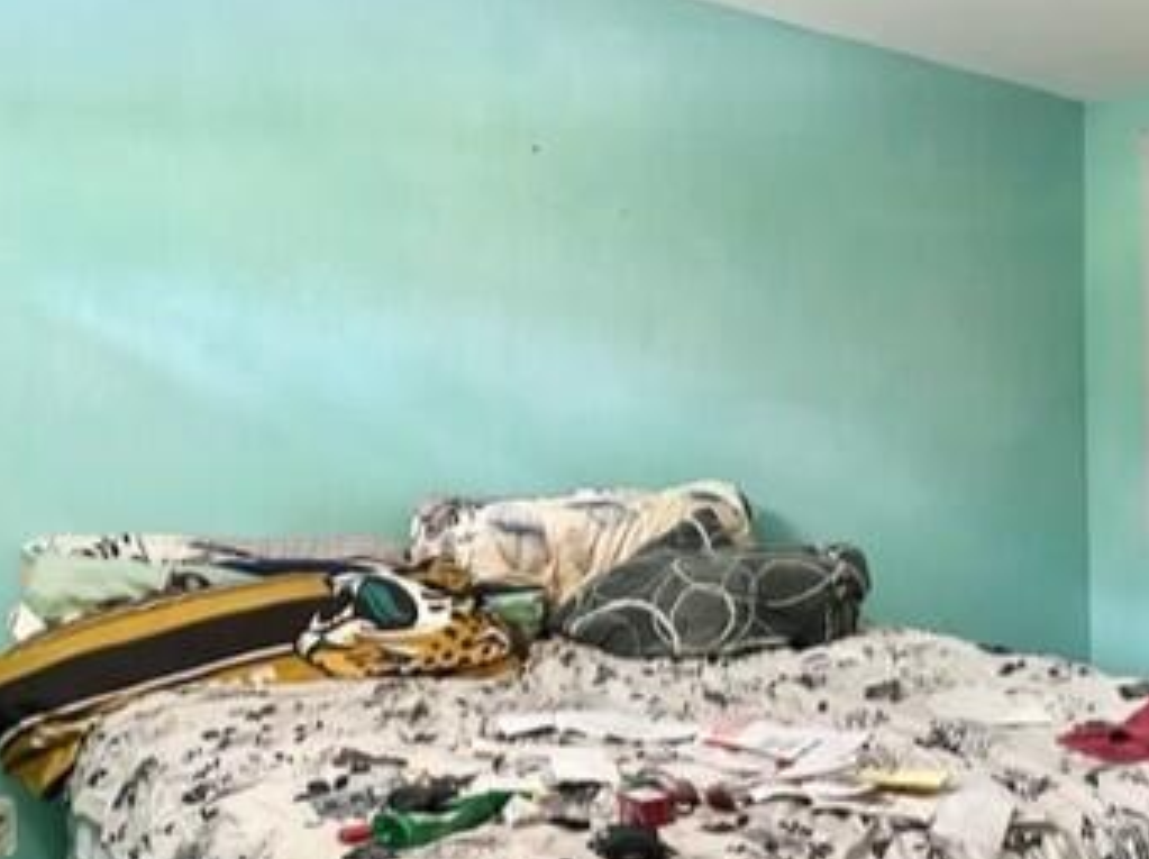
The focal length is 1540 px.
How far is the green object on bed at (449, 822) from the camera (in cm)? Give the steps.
Endpoints: (369, 828), (509, 803)
Physical size ~ 17.6 cm
Size in the image = sqrt((509 - 369)**2 + (828 - 803)**2) = 142 px
Distance from the camera = focal length * physical size / size in the image = 1540 * 17.6 / 142 = 190.9 cm
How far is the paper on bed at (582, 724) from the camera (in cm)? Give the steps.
Endpoints: (491, 724), (698, 725)
Physical size ~ 33.5 cm
Size in the image = sqrt((698 - 491)**2 + (725 - 724)**2) = 207 px
Distance from the camera = focal length * physical size / size in the image = 1540 * 33.5 / 207 = 249.2 cm
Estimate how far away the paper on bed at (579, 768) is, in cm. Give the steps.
Endpoints: (548, 764), (618, 767)
Physical size ~ 10.1 cm
Size in the image = sqrt((618 - 548)**2 + (767 - 764)**2) = 70 px
Distance from the camera = focal length * physical size / size in the image = 1540 * 10.1 / 70 = 222.2 cm
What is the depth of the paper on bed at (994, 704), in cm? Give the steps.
Endpoints: (929, 700), (1057, 720)
Physical size ~ 21.8 cm
Size in the image = sqrt((1057 - 929)**2 + (720 - 700)**2) = 130 px
Distance from the camera = focal length * physical size / size in the image = 1540 * 21.8 / 130 = 258.2 cm
